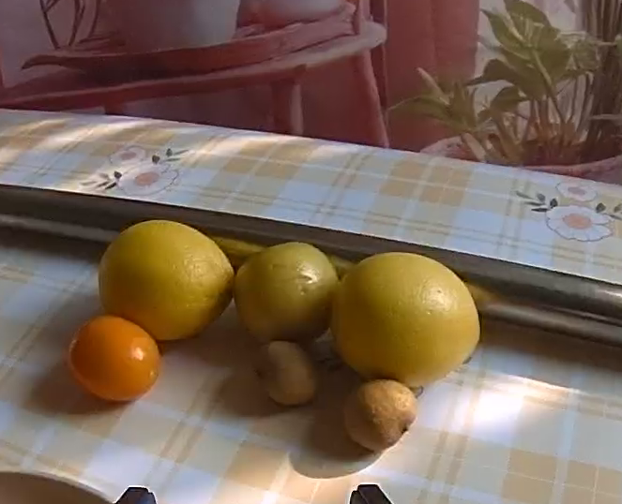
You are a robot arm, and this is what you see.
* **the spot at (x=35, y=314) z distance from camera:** 35 centimetres
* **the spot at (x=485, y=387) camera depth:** 29 centimetres
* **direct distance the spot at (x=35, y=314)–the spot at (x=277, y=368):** 15 centimetres
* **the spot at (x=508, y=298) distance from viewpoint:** 31 centimetres
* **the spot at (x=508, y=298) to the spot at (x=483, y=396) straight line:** 5 centimetres
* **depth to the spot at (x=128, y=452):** 28 centimetres
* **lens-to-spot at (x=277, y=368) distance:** 28 centimetres
